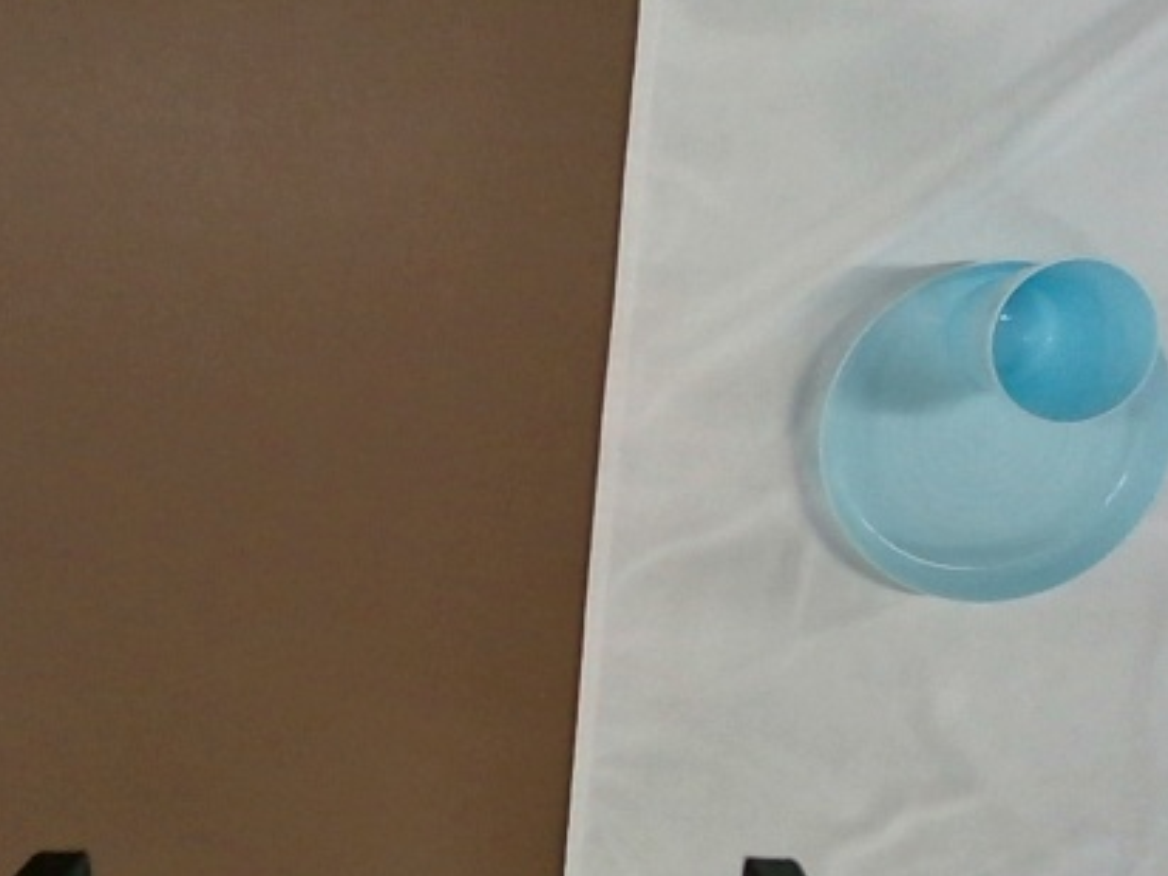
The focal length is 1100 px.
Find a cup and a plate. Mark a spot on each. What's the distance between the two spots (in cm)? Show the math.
Cup: at (1064, 338), depth ≈ 55.4 cm
Plate: at (956, 497), depth ≈ 59.9 cm
Offset in the image plane ≈ 8.8 cm
Depth offset = 59.9 − 55.4 = 4.5 cm
Straight-line distance = √(offset in the image plane² + depth offset²) = √(8.8² + 4.5²) = 9.9 cm
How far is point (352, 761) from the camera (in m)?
0.667
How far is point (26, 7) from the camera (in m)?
0.573
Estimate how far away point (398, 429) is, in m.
0.615
